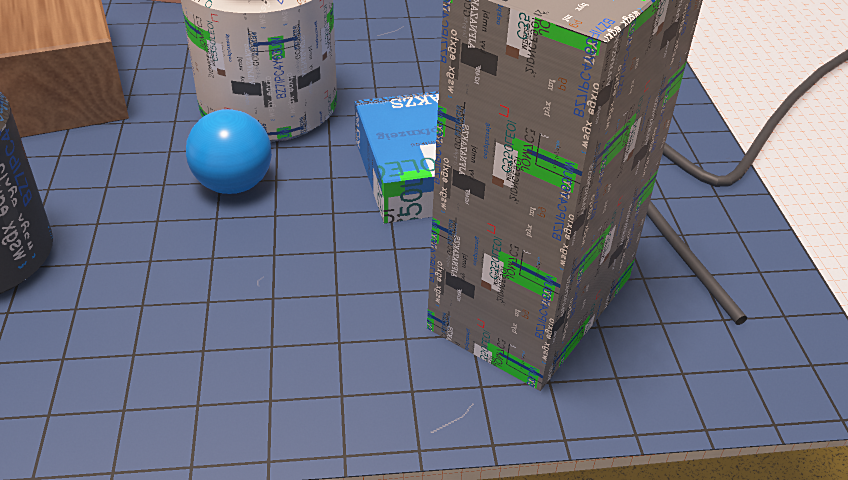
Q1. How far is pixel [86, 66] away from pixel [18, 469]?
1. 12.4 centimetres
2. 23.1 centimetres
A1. 2

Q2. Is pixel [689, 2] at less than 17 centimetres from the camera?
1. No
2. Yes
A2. 1

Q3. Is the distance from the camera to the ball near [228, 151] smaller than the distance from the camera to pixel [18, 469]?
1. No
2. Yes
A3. 1

